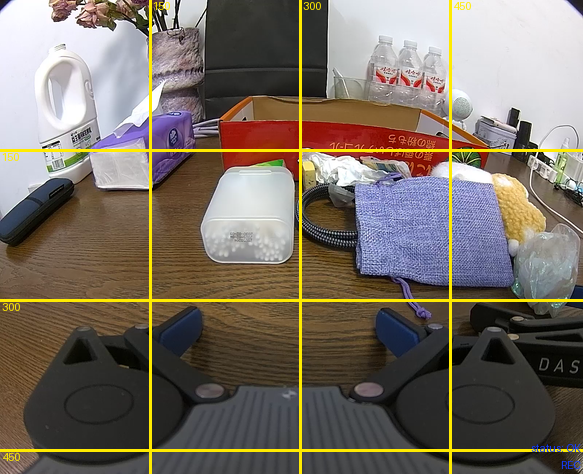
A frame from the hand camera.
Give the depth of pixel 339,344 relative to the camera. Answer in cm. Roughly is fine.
I'd estimate 14 cm.
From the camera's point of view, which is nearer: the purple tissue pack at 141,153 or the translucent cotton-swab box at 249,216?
The translucent cotton-swab box is closer to the camera.
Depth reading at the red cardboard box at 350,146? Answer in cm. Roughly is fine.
Maybe 27 cm.
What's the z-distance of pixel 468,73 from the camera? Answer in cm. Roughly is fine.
50 cm.
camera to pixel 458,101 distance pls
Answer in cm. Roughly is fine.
Somewhere near 49 cm.
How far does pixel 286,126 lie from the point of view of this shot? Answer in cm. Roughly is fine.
That's 26 cm.
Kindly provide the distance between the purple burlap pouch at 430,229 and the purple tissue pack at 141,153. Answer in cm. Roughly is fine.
~30 cm
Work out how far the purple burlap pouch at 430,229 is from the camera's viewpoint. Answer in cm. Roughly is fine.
Around 19 cm.
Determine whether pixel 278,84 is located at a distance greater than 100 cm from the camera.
No.
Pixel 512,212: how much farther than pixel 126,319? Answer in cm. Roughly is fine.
3 cm farther.
